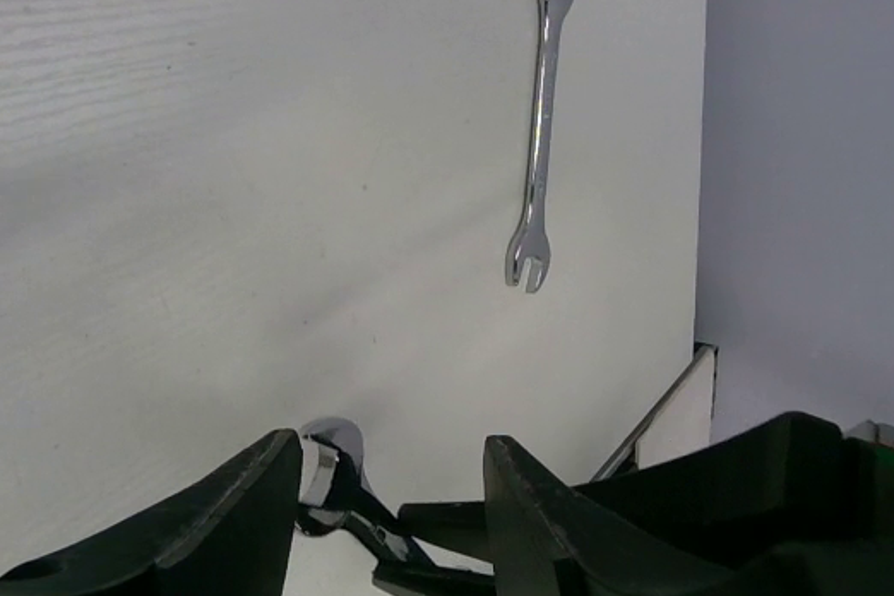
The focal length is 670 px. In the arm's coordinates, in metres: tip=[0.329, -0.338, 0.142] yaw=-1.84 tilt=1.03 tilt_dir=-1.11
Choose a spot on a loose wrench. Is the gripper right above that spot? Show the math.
Loose wrench: pixel (542, 120)
Going straight down, the gripper lands at: (126, 360)
Gap right in the picture ≈ 0.242 m
Gap up in the picture ≈ 0.090 m
Picture right, in the arm's axes = (cos(yaw), sin(yaw)) = (cos(-1.84), sin(-1.84)) = (-0.266, -0.964)
Picture up, in the arm's axes = (-sin(yaw), cos(yaw)) = (0.964, -0.266)
Move = gap right × picture right + gap up × picture up = 0.242 × (-0.266, -0.964) + 0.090 × (0.964, -0.266) = (0.022, -0.257) m
Target = tip + move = (0.329, -0.338) + (0.022, -0.257) = (0.351, -0.595) m
Length of the move = √(0.022² + (-0.257)²) = 0.258 m
Lined up (within 0.02 m)? 0.258 ≥ 0.02, so no
